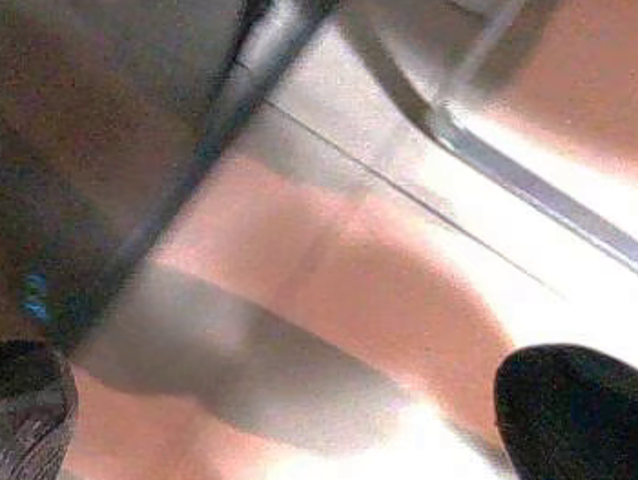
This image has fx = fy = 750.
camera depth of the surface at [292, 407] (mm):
687
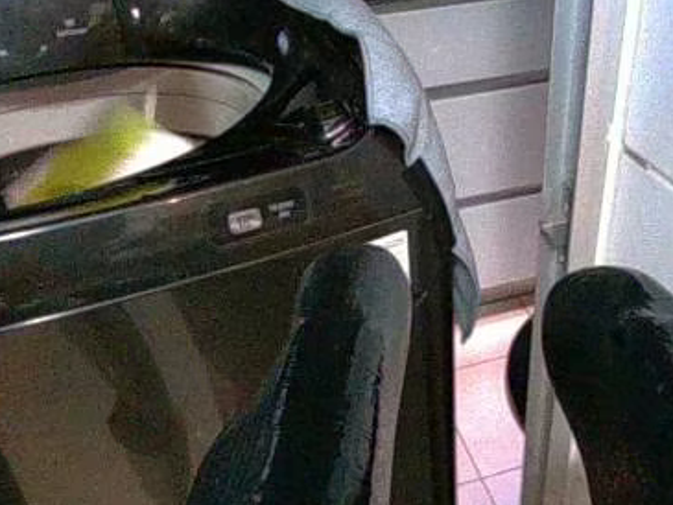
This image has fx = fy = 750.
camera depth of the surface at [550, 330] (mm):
99
